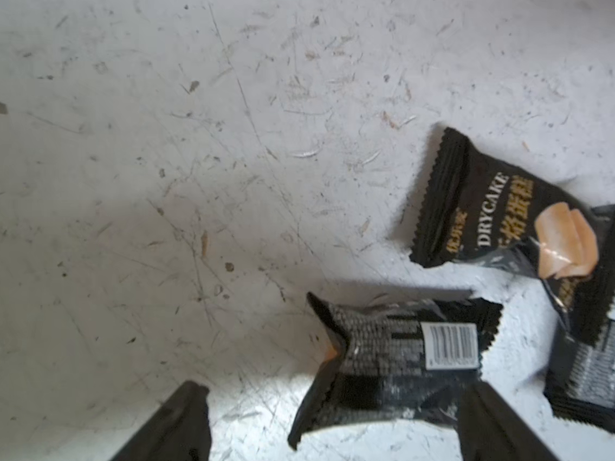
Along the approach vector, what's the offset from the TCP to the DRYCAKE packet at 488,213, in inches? It's 2.2 inches.
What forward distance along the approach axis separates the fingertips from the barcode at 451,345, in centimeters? 3.5 centimeters more.
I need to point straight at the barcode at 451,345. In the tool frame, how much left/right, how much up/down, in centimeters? Move 4.3 centimeters to the right and 2.1 centimeters down.
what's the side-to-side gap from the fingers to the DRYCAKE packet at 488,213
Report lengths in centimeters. That's 5.7 centimeters to the right.
